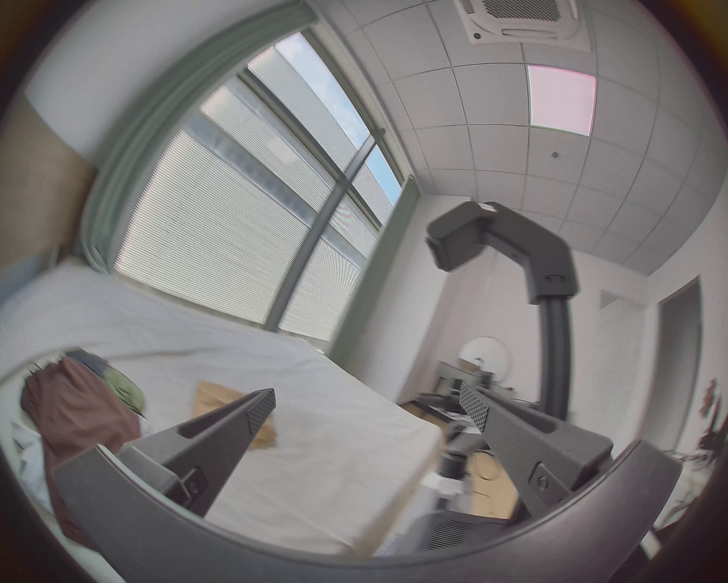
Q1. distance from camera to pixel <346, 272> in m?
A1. 2.23 m.

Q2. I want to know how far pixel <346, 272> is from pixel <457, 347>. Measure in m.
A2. 1.79 m.

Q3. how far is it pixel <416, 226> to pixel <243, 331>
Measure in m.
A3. 2.46 m.

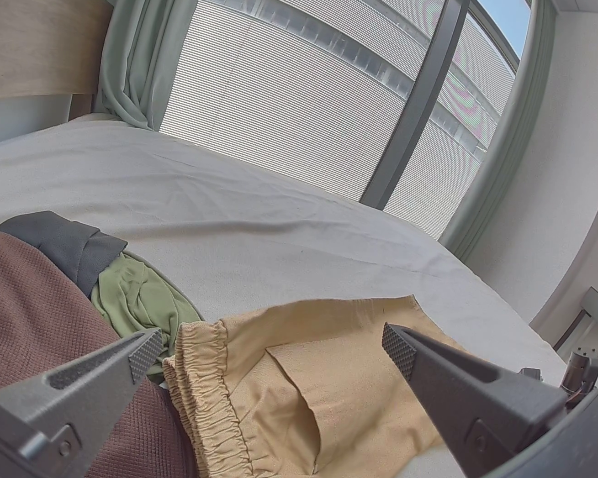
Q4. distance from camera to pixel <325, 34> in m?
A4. 0.93 m.

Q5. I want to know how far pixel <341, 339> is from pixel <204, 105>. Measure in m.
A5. 1.11 m.

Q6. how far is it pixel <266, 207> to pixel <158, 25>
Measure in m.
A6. 0.86 m.

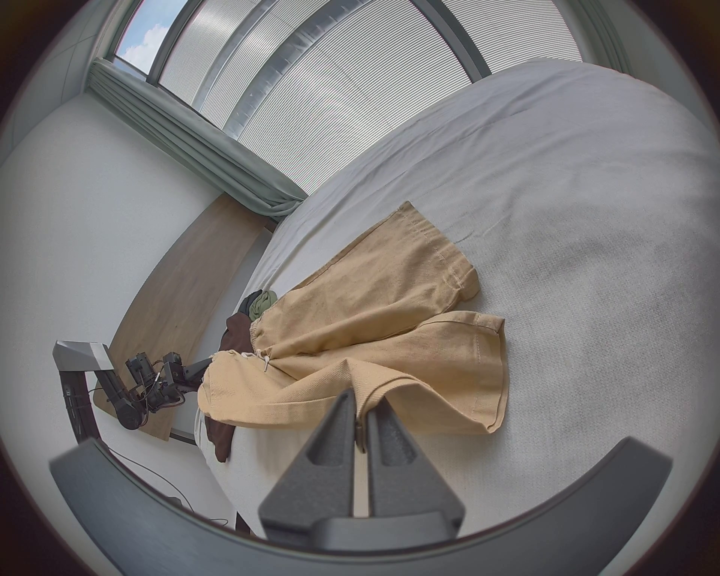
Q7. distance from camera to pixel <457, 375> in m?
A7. 0.14 m.

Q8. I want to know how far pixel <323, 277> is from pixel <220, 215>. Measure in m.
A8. 1.17 m.

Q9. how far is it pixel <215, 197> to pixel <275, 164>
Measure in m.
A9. 0.49 m.

